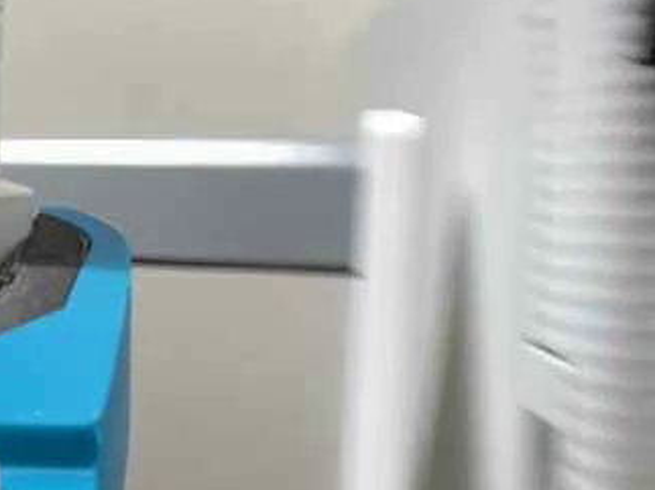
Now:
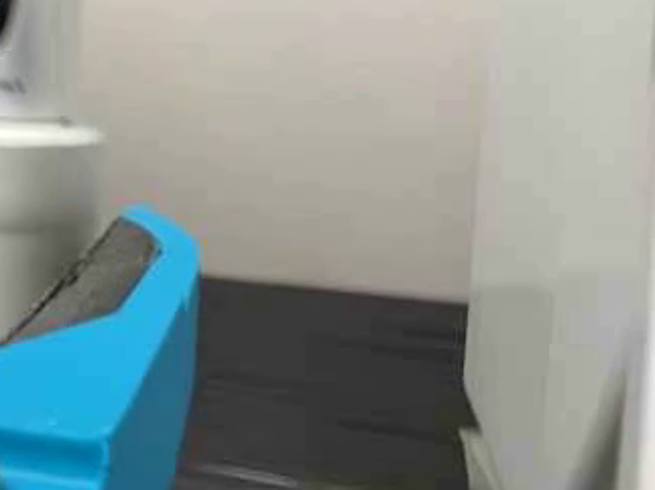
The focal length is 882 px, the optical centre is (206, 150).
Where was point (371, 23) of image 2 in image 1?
[253, 342]
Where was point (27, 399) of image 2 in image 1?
on the gripper
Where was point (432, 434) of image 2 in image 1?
out of view
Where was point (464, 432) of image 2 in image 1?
out of view
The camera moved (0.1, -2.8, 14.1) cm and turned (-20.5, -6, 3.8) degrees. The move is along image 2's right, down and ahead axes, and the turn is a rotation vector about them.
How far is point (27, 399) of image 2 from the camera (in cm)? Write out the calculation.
Same point in image 1: it moves with the camera, so can't triangulate
Estimated depth ≈ 7.8 cm
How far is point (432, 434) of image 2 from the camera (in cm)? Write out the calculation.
Same point in image 1: out of view, so can't triangulate
Estimated depth ≈ 55.4 cm
